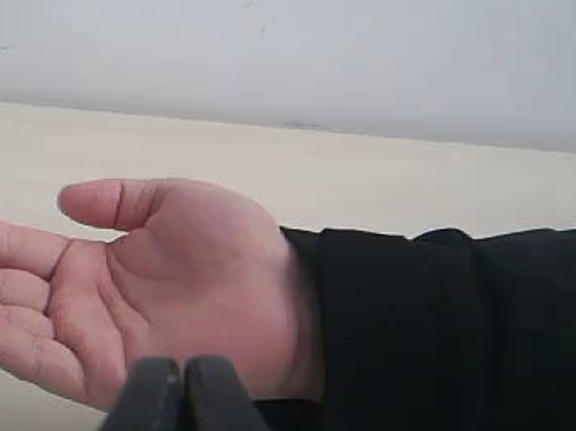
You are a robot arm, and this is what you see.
If a pan meant to centre the palm went the wrong way, which edge of the view would the palm drift toward, left or right? Answer: left
Taking max over x of the image's centre point and the palm, which would be picked, the centre or the object? Answer: the centre
